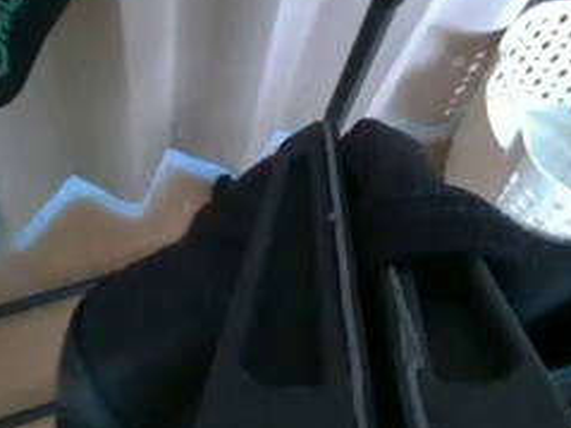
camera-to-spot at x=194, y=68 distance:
1.061 m
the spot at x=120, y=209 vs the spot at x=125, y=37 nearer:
the spot at x=125, y=37
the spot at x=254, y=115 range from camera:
1.115 m
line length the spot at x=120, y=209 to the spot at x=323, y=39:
0.436 m
